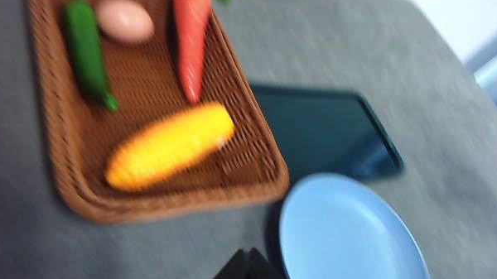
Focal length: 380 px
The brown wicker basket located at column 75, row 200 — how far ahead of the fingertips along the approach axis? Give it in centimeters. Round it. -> About 12 centimeters.
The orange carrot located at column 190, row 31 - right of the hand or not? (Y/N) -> N.
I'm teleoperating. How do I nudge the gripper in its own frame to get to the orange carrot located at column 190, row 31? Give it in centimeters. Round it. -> Left by 6 centimeters; up by 7 centimeters; forward by 33 centimeters.
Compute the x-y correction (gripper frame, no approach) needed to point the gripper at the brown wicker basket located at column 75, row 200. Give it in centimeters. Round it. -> Left by 11 centimeters; down by 3 centimeters.
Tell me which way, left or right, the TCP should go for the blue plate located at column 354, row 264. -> Right.
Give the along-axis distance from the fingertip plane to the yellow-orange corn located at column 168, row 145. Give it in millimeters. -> About 199 millimeters.
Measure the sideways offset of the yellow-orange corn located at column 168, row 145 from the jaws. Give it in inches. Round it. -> Left by 3 inches.
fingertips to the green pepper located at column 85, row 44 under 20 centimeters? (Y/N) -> N.
